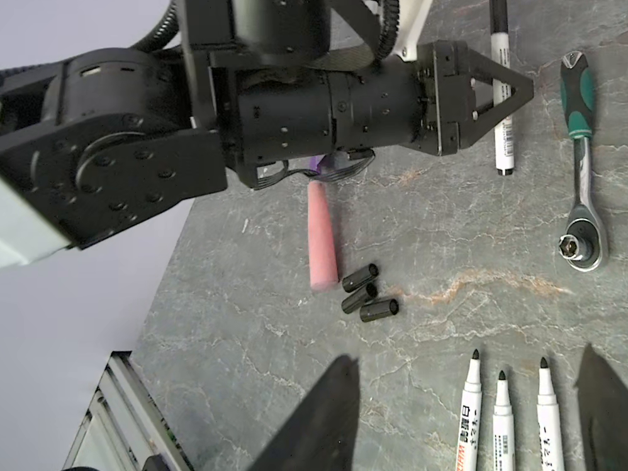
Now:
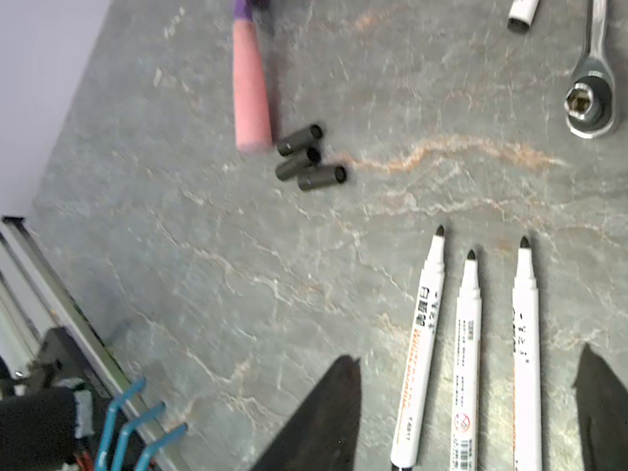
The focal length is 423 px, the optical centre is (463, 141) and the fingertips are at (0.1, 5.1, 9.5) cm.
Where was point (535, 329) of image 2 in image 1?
[558, 441]
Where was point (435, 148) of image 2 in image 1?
[468, 281]
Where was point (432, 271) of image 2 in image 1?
[471, 391]
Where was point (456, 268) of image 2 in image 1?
[490, 387]
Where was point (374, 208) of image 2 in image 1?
[422, 335]
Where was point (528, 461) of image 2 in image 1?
out of view
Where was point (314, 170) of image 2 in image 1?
[372, 303]
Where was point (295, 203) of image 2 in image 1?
[357, 332]
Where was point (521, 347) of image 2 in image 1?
[547, 458]
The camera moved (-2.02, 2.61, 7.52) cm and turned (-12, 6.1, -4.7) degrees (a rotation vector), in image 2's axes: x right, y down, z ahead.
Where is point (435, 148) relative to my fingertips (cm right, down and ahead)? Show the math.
Same point in image 1: (468, 281)
Lens distortion: small, but non-square pixels can throw off triangulation
Estimated depth ≈ 27.2 cm
Right of the camera = (x - centre x) * depth / focal length = (435 - 463) * 27.2 / 423 = -1.8 cm
Down from the camera = (y - centre y) * depth / focal length = (148 - 141) * 27.2 / 423 = 0.5 cm
Offset = (right, down, depth) - fingertips = (-1.8, 0.5, 27.2) - (0.1, 5.1, 9.5) = (-1.9, -4.6, 17.7) cm
Between the fingers? no
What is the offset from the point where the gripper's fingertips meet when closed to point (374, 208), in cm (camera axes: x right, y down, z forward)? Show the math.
Same point in image 1: (422, 335)
Lens distortion: small, but non-square pixels can throw off triangulation
Estimated depth ≈ 28.5 cm
Right of the camera ≈ -6.0 cm
Down from the camera ≈ 4.2 cm
Offset = (right, down, depth) - fingertips = (-6.0, 4.2, 28.5) - (0.1, 5.1, 9.5) = (-6.1, -0.9, 19.0) cm
Between the fingers? no
